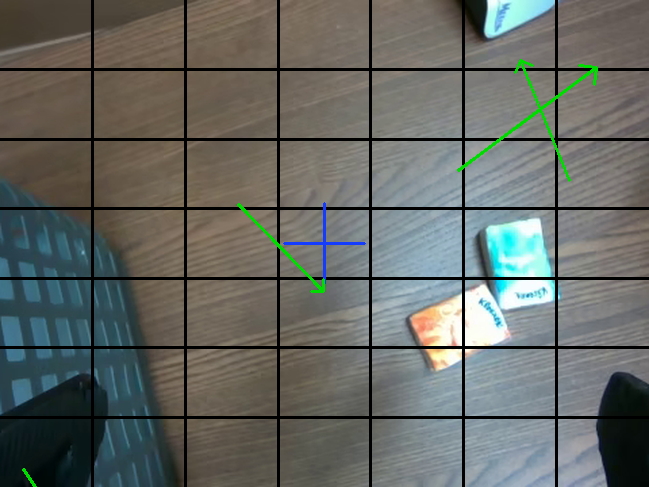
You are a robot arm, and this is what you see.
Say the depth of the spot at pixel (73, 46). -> Roughly 50.9cm
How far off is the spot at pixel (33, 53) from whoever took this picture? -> Roughly 51.5cm
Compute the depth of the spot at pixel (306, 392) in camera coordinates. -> Roughly 40.9cm
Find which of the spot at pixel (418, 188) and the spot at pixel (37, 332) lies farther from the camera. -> The spot at pixel (418, 188)
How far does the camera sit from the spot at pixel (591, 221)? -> Roughly 40.1cm
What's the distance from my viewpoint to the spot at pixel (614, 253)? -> Roughly 39.4cm
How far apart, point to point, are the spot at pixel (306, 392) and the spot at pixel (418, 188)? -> Roughly 22.2cm
